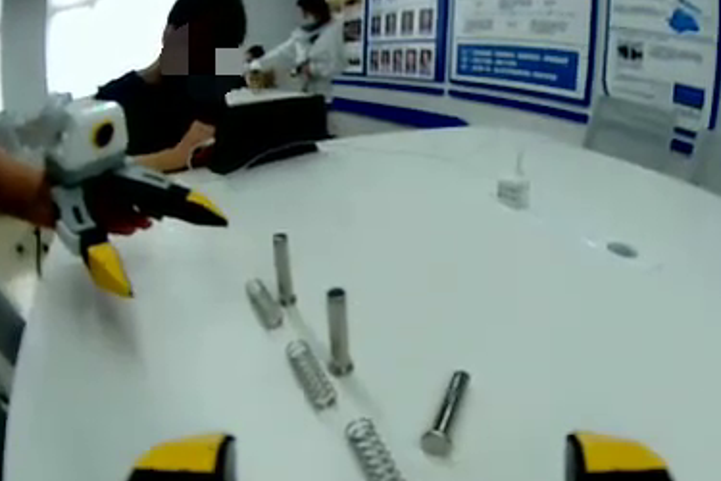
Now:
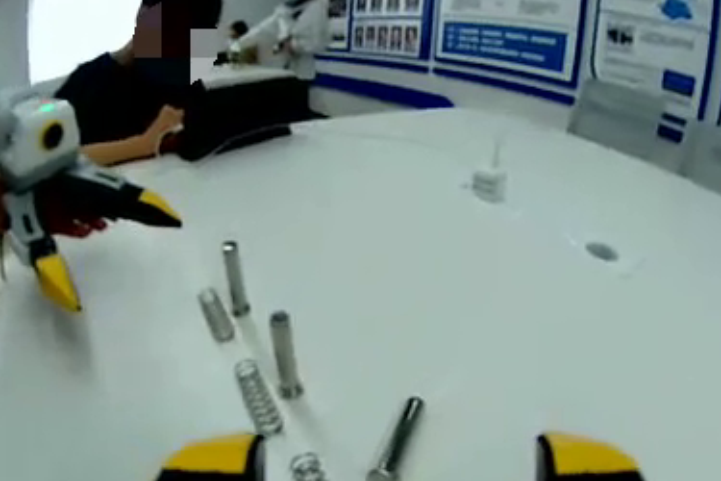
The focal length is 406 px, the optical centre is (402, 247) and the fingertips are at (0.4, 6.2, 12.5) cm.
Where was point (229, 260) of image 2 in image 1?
[279, 251]
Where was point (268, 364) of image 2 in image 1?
[318, 345]
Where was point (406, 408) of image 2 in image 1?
[453, 379]
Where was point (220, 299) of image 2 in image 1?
[267, 289]
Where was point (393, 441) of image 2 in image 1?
[443, 407]
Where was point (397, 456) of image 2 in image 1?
[448, 421]
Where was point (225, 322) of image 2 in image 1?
[274, 310]
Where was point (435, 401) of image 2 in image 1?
[478, 377]
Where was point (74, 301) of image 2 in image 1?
[125, 286]
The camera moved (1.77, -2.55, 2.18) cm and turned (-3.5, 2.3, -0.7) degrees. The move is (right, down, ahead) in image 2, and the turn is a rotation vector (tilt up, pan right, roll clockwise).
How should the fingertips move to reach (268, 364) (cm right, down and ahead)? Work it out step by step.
Match in image 1: (318, 345)
Lens distortion: too large to triangulate
Depth by eye ≈ 24.6 cm
Right of the camera ≈ -8.8 cm
Down from the camera ≈ 7.6 cm
From the fingertips = (right, down, depth) - fingertips = (-8.8, 7.6, 24.6) - (0.4, 6.2, 12.5) = (-9.2, 1.4, 12.1) cm
Between the fingers? no
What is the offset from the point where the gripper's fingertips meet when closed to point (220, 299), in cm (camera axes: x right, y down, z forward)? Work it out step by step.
Match in image 1: (267, 289)
Lens distortion: significant, but it mostly cancels in the depth
Corrected for the turn = (267, 289) rotated by (3.5, -2.3, 0.7) degrees = (249, 263)
Parallax in y = 263 - 299 = -36 px
Pixels from centre = 263 - 247 = 16 px
Depth = (focal length * move down - pixels from centre * move ahead) / parallax = (406 * (-2.55) - 16 * 2.18) / (-36) = (-1035.3 - 34.88) / (-36) = -1070.18 / (-36) = 29.7 cm
Right of the camera ≈ -14.5 cm
Down from the camera ≈ 4.1 cm
From the fingertips = (right, down, depth) - fingertips = (-14.5, 4.1, 29.7) - (0.4, 6.2, 12.5) = (-14.9, -2.1, 17.2) cm
Between the fingers? no
